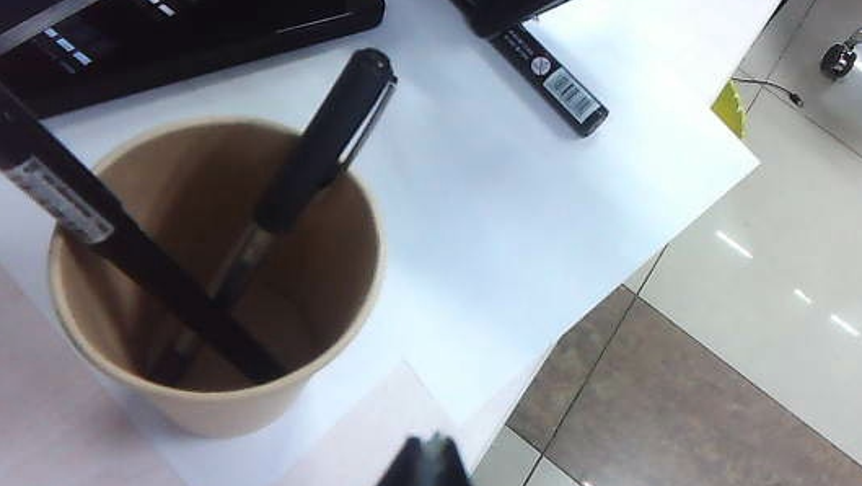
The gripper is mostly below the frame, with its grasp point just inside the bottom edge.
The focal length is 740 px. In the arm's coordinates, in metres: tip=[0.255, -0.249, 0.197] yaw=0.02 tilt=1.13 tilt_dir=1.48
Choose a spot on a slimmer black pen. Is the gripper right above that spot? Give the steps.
Slimmer black pen: pixel (8, 136)
Where the gripper would land: below the picture
Error right in the picture ≈ -0.084 m
Error up in the picture ≈ 0.065 m
Picture right, in the arm's axes = (cos(yaw), sin(yaw)) = (cos(0.02), sin(0.02)) = (1.000, 0.020)
Picture up, in the arm's axes = (-sin(yaw), cos(yaw)) = (-0.020, 1.000)
Move = error right * picture right + error up * picture up = -0.084 * (1.000, 0.020) + 0.065 * (-0.020, 1.000) = (-0.085, 0.063) m
Goal = tip + move = (0.255, -0.249) + (-0.085, 0.063) = (0.170, -0.186) m
Distance to move = sqrt((-0.085)^2 + 0.063^2) = 0.106 m
Lined up (within 0.02 m)? 0.106 >= 0.02, so no
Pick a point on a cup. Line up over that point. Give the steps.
Cup: pixel (189, 181)
Where the gripper would land: below the picture
Error right in the picture ≈ -0.060 m
Error up in the picture ≈ 0.090 m
Picture right, in the arm's axes = (cos(yaw), sin(yaw)) = (cos(0.02), sin(0.02)) = (1.000, 0.020)
Picture up, in the arm's axes = (-sin(yaw), cos(yaw)) = (-0.020, 1.000)
Move = error right * picture right + error up * picture up = -0.060 * (1.000, 0.020) + 0.090 * (-0.020, 1.000) = (-0.062, 0.089) m
Goal = tip + move = (0.255, -0.249) + (-0.062, 0.089) = (0.193, -0.160) m
Distance to move = sqrt((-0.062)^2 + 0.089^2) = 0.108 m
Lined up before moving (within 0.02 m)? 0.108 >= 0.02, so no
